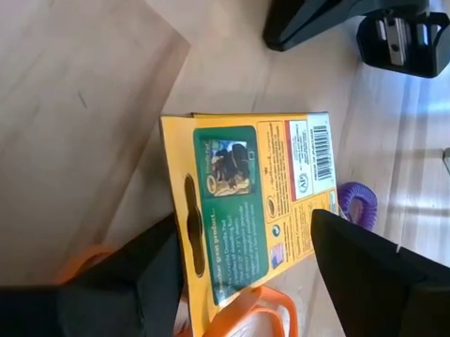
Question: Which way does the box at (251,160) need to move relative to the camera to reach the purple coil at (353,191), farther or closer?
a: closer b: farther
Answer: b

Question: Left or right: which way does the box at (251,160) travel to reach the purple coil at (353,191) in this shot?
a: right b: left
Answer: a

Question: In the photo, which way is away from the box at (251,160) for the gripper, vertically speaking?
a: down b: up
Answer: a

